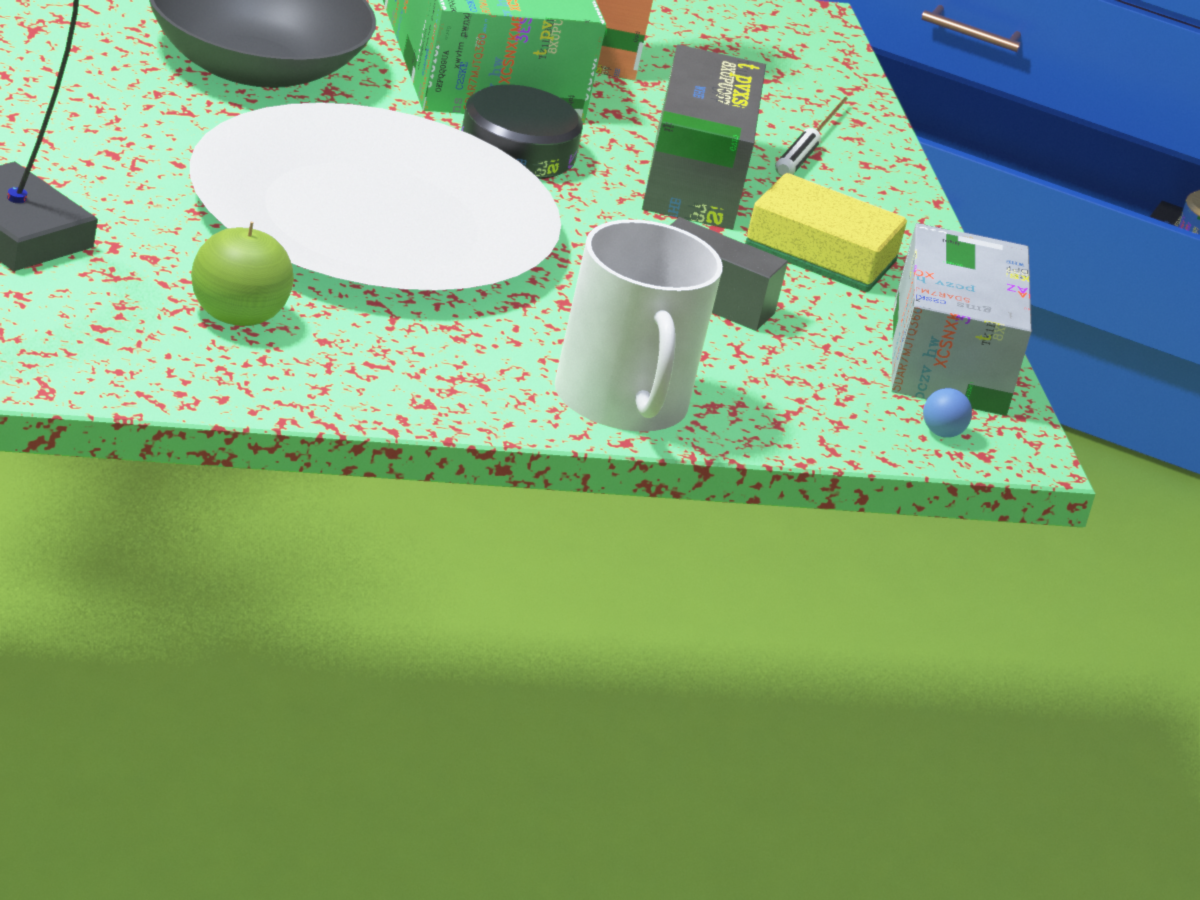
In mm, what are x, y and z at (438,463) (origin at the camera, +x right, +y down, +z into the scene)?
(-102, 9, 2678)

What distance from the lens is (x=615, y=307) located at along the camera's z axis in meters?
2.689

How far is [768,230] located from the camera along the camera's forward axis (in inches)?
116.75

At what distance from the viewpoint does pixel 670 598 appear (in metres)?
4.057

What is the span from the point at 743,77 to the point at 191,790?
0.940 metres

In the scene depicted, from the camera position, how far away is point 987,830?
383.1 centimetres

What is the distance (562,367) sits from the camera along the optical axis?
108.02 inches

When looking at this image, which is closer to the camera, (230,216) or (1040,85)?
(230,216)

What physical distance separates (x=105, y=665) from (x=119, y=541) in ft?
0.672

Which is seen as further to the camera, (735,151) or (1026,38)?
(1026,38)

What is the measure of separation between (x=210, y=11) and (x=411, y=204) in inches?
10.93

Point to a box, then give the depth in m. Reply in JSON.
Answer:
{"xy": [705, 137], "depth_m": 2.961}

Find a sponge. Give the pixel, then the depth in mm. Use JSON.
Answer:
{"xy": [826, 232], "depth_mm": 2948}

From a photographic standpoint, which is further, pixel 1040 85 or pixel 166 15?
pixel 1040 85

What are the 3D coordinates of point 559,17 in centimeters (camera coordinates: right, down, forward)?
(-2.9, -31.2, 304.4)

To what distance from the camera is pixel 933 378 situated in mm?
2834

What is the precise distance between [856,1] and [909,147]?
1.323 metres

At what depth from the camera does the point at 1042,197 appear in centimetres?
431.7

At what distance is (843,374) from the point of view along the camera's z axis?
285.0 cm
